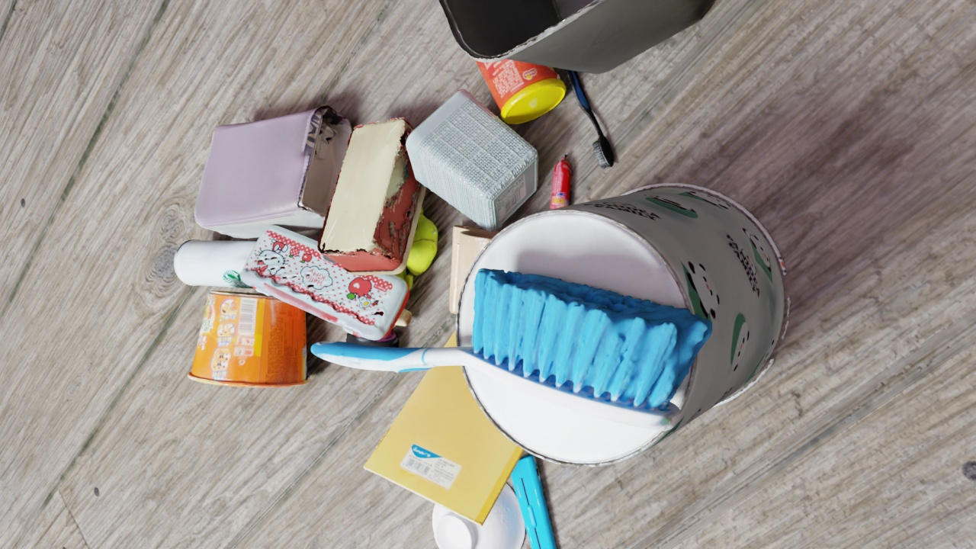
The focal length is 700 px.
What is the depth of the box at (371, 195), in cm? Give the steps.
Edges: (397, 118), (358, 272)
Physical size across the view ≈ 17.8 cm
Size in pixels = √((397 − 358)² + (272 − 118)²) = 159 px
Distance = focal length × physical size ÷ size in pixels = 700 × 17.8 ÷ 159 = 78.4 cm
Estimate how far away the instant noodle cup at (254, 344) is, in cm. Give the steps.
Edges: (197, 338), (307, 338)
Physical size across the view ≈ 14.2 cm
Size in pixels = 307 − 197 = 110 px
Distance = focal length × physical size ÷ size in pixels = 700 × 14.2 ÷ 110 = 90.4 cm
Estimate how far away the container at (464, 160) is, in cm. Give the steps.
Edges: (423, 121), (524, 202)
Physical size across the view ≈ 13.6 cm
Size in pixels = √((524 − 423)² + (202 − 121)²) = 129 px
Distance = focal length × physical size ÷ size in pixels = 700 × 13.6 ÷ 129 = 73.8 cm
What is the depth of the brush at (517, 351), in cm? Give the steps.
Edges: (312, 346), (671, 419)
Physical size across the view ≈ 25.7 cm
Size in pixels = √((671 − 312)² + (419 − 346)²) = 366 px
Distance = focal length × physical size ÷ size in pixels = 700 × 25.7 ÷ 366 = 49.2 cm
